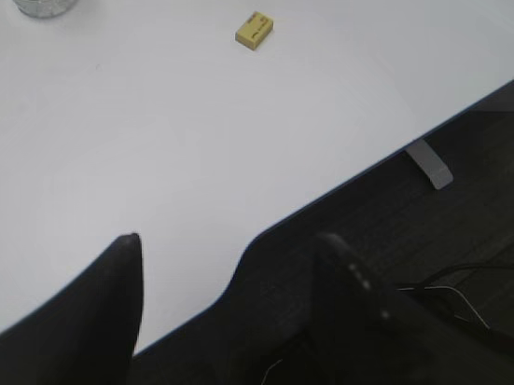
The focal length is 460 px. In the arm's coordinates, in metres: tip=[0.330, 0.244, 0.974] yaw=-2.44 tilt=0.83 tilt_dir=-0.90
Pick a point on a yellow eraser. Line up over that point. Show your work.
Yellow eraser: at (257, 26)
Where the gripper would land: (201, 360)
Offset right in the picture ~ 0.039 m
Offset up in the picture ~ 0.250 m
Picture right, in the arm's axes = (cos(yaw), sin(yaw)) = (cos(-2.44), sin(-2.44)) = (-0.764, -0.645)
Picture up, in the arm's axes = (-sin(yaw), cos(yaw)) = (0.645, -0.764)
Move = offset right * picture right + offset up * picture up = 0.039 * (-0.764, -0.645) + 0.250 * (0.645, -0.764) = (0.131, -0.216) m
Target = tip + move = (0.330, 0.244) + (0.131, -0.216) = (0.461, 0.028) m
Length of the move = sqrt(0.131**2 + (-0.216)**2) = 0.253 m
Lined up before the move (within 0.02 m)? 0.253 >= 0.02, so no
